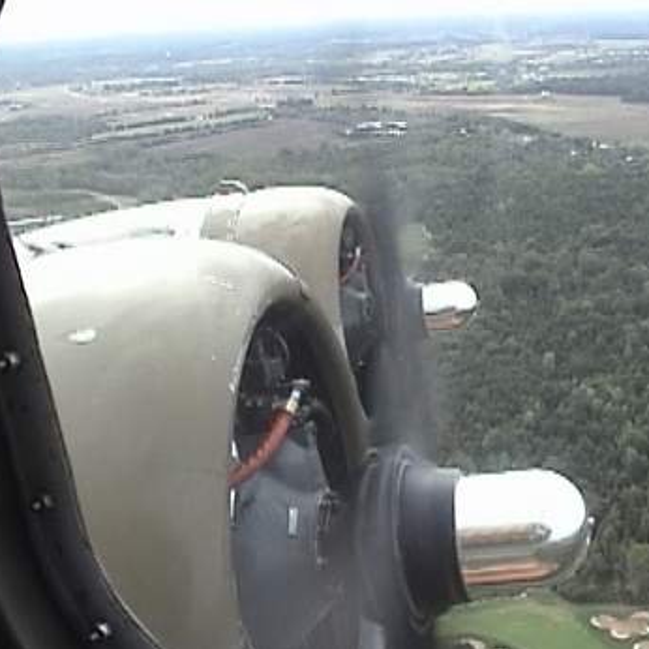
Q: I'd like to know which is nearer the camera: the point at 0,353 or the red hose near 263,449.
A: the point at 0,353
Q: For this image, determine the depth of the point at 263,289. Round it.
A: The camera is 492 cm from the point at 263,289.
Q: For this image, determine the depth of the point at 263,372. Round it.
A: That's 512 cm.
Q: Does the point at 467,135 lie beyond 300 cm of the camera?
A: Yes
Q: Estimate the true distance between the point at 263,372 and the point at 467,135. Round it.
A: Roughly 169 cm in a straight line.
